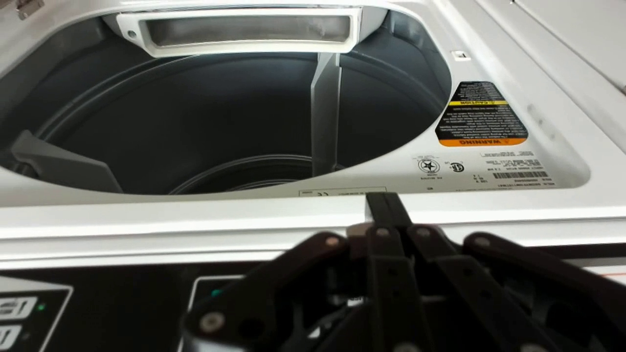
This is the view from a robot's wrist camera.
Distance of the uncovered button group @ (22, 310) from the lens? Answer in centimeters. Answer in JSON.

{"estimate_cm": 18.8}

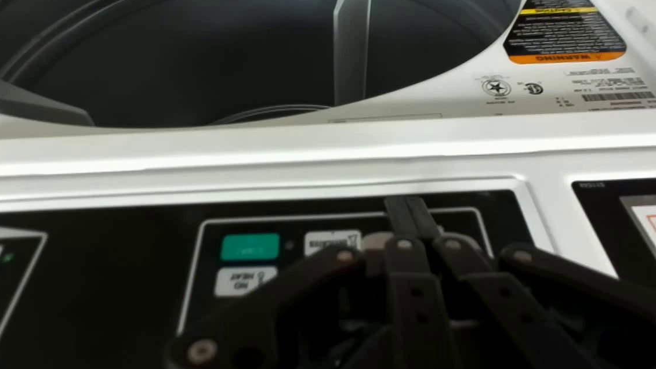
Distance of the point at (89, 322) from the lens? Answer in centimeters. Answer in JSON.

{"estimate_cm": 15.8}

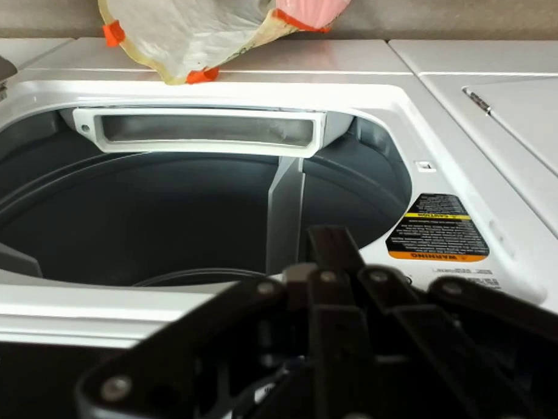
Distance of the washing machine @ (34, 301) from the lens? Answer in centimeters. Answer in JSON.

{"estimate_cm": 27.7}

